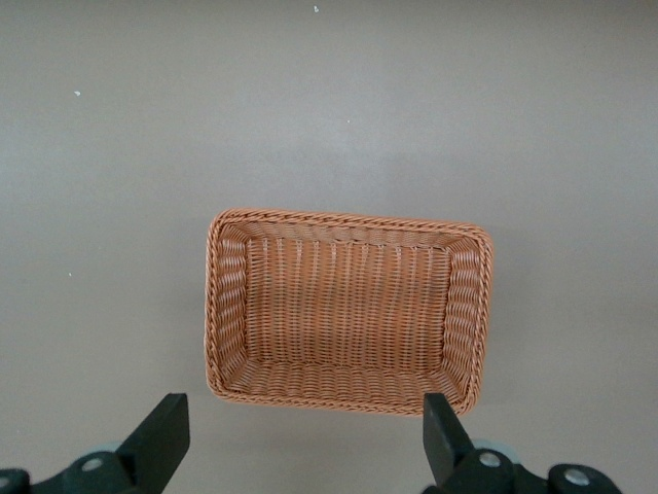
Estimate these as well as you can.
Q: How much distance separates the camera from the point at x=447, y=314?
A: Around 53.1 cm.
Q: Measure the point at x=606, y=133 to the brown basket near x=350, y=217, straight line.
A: Around 35.5 cm.
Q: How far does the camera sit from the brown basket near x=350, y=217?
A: Around 47.1 cm.
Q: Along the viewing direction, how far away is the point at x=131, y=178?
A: Around 53.3 cm.
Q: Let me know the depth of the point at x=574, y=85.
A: Around 50.7 cm.
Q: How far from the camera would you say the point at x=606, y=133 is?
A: Around 51.2 cm.
